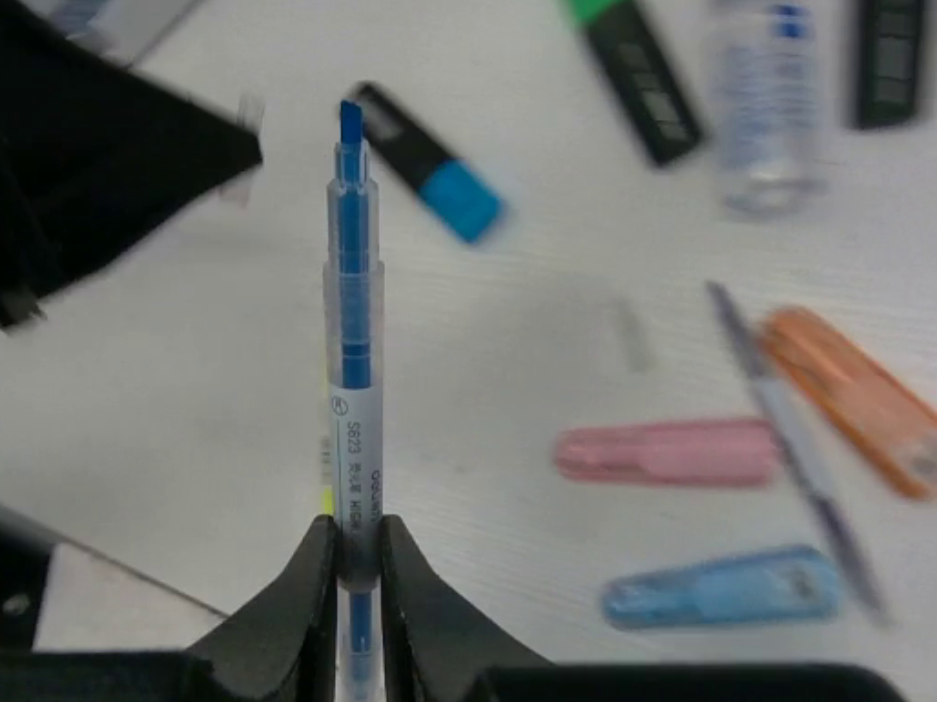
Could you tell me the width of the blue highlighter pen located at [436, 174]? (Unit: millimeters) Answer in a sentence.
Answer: The physical width of the blue highlighter pen located at [436, 174] comes out to 23 mm.
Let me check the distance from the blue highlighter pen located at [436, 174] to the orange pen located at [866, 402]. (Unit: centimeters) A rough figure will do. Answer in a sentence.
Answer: The Euclidean distance from the blue highlighter pen located at [436, 174] to the orange pen located at [866, 402] measures 20 cm.
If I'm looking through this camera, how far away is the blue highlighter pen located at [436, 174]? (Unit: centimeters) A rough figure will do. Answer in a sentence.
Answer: The blue highlighter pen located at [436, 174] lies at roughly 34 cm from the camera.
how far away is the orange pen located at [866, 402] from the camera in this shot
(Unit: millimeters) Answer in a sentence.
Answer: The orange pen located at [866, 402] sits 258 mm from the camera.
